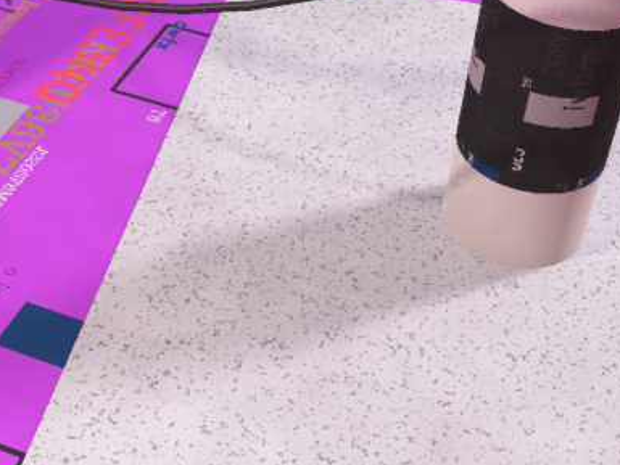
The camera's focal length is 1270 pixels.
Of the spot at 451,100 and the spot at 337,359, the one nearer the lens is the spot at 337,359.
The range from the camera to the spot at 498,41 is 46 cm.
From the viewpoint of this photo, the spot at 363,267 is 51 cm away.
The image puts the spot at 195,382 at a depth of 46 cm.
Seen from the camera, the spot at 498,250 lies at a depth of 51 cm.
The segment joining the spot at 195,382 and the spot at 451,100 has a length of 21 cm.
